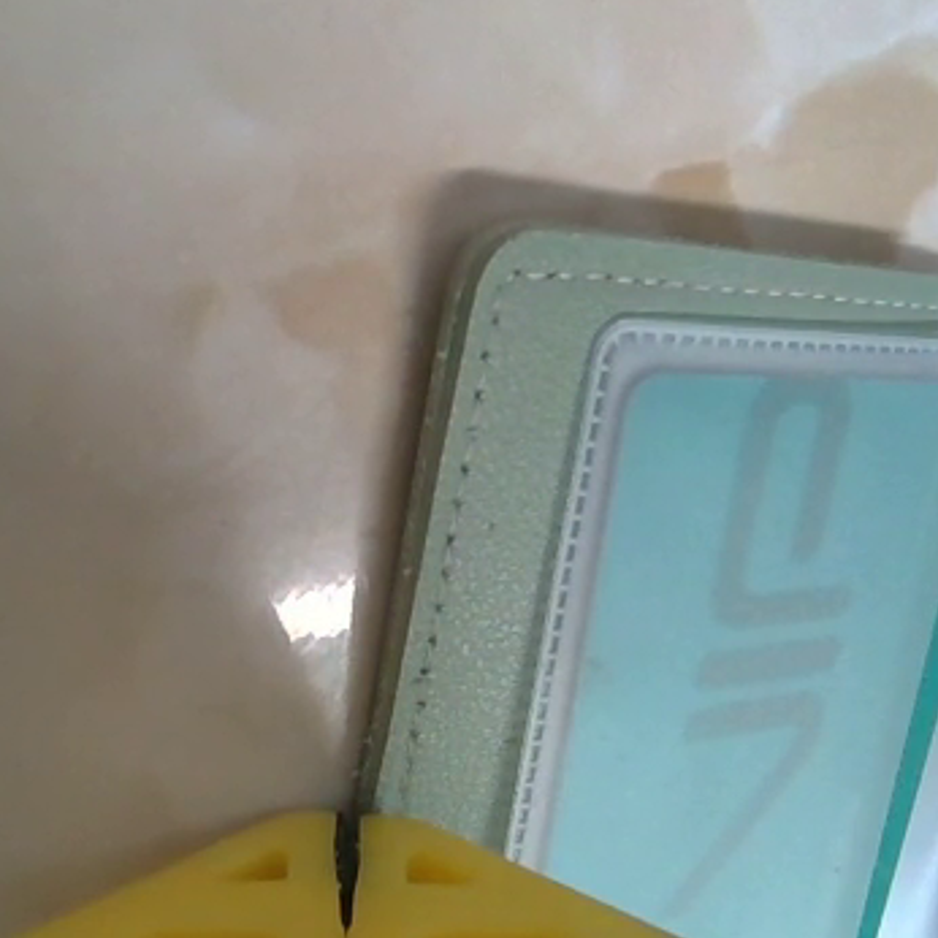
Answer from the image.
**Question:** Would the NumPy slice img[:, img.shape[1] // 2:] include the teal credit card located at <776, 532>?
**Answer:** yes

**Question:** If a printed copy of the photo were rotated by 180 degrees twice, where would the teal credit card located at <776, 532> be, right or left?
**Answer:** right

